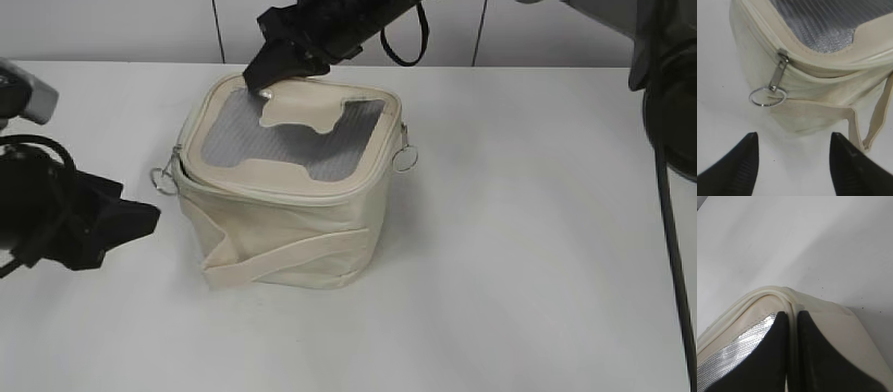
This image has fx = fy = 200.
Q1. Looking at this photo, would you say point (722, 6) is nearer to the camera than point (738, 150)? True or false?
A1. false

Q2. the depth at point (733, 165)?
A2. Roughly 8.1 cm.

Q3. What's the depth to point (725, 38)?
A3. About 32.9 cm from the camera.

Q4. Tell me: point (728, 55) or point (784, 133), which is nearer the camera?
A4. It's point (784, 133).

